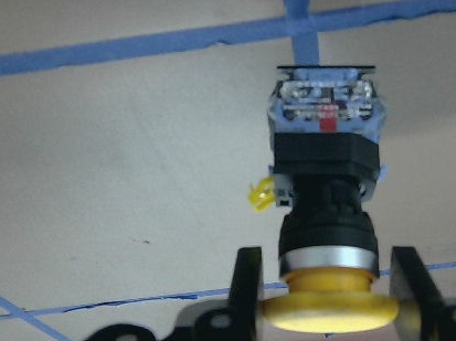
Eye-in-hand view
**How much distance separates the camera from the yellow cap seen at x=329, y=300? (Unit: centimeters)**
13.3

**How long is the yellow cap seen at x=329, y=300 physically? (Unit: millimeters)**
34

